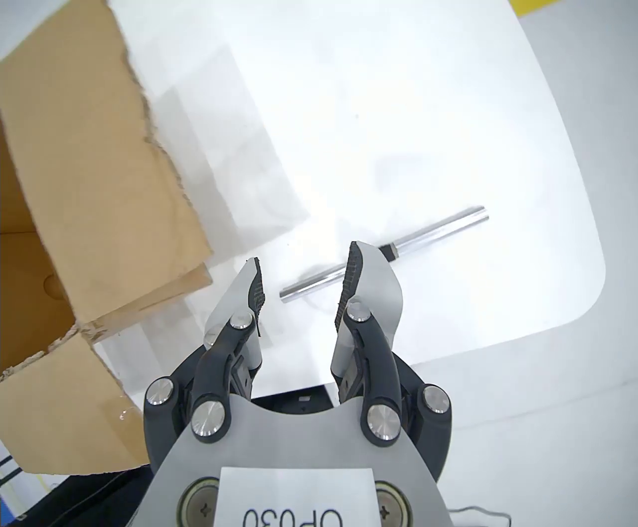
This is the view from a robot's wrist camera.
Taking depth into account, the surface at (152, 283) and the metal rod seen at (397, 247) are 21.8 centimeters apart.
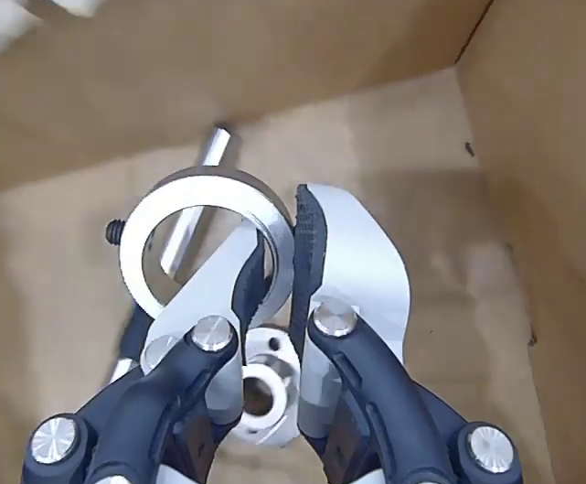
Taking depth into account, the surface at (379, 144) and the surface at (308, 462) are 15.9 centimeters apart.
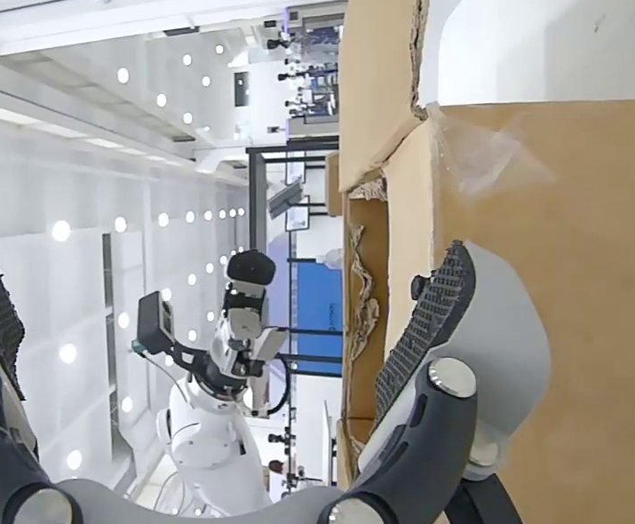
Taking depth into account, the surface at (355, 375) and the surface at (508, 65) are 32.6 centimeters apart.
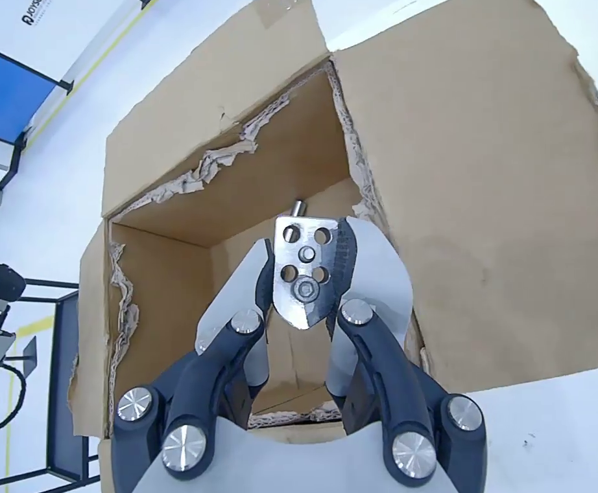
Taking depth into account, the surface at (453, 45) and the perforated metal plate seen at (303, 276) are 17.6 centimeters apart.
